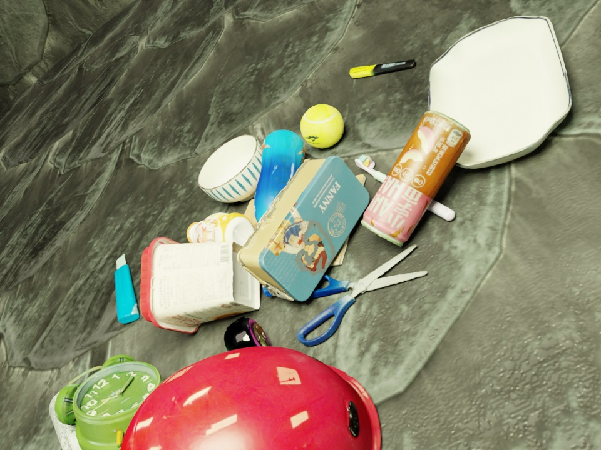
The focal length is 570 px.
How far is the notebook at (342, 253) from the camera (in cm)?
79.3
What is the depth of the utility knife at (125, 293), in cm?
94.5
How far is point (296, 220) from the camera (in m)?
0.66
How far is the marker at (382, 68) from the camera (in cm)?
91.5
